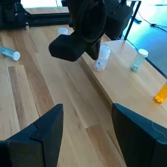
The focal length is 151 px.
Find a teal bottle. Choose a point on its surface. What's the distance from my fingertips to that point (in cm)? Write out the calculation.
Where the fingertips would meet: pixel (90, 109), depth ≈ 10.9 cm
Teal bottle: pixel (138, 60), depth ≈ 40.4 cm
Ahead = object depth - fingertip depth = 40.4 - 10.9 = 29.5 cm
Right of the fingertips ≈ 15.7 cm
Down from the fingertips ≈ -8.1 cm
Distance = √(ahead² + right² + down²) = √(29.5² + 15.7² + (-8.1)²) = 34.4 cm
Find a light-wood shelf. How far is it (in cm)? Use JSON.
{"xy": [124, 88], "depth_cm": 37.8}
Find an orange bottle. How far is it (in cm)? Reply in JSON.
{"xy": [166, 91], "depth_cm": 32.9}
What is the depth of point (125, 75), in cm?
41.0
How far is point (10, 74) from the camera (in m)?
0.42
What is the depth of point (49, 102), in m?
0.37
